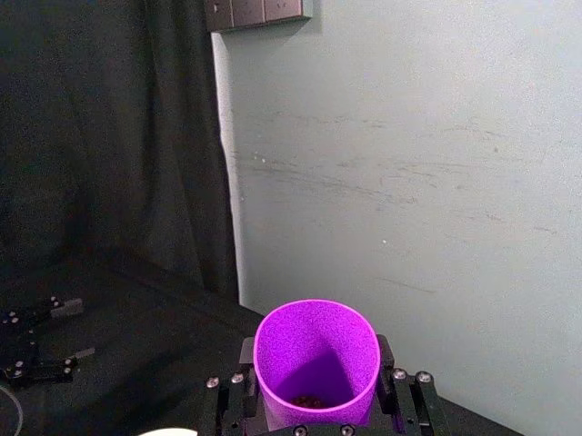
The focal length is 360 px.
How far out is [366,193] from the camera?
734 mm

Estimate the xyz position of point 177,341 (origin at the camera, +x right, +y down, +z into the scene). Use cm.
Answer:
(-17.2, 18.8, 54.6)

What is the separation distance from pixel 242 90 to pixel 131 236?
446 millimetres

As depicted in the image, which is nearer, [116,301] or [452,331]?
[116,301]

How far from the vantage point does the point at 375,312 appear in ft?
2.69

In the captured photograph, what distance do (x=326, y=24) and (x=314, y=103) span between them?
0.15 m

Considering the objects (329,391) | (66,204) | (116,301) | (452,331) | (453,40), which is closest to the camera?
(329,391)

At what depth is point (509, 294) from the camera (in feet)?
2.06

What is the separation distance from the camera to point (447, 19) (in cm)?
55.3

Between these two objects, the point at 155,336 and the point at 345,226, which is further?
the point at 345,226

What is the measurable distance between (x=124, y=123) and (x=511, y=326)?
2.892ft

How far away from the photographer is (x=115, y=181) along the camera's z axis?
818mm

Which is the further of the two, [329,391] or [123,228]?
[123,228]

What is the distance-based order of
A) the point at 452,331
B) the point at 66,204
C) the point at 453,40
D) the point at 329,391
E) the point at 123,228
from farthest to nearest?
1. the point at 123,228
2. the point at 66,204
3. the point at 452,331
4. the point at 453,40
5. the point at 329,391

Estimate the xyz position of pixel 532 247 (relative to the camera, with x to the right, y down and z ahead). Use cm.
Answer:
(39.7, 4.8, 58.2)

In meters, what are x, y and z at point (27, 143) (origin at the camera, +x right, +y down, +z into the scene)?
(-0.518, -0.147, 0.700)

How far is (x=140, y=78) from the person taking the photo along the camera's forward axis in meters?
0.78

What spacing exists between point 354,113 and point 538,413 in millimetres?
668

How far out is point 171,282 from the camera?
27.81 inches

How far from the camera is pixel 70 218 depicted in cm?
78.6

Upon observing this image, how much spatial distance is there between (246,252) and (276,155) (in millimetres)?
315

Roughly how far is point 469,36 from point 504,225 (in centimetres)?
30.8

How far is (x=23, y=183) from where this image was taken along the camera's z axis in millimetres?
712
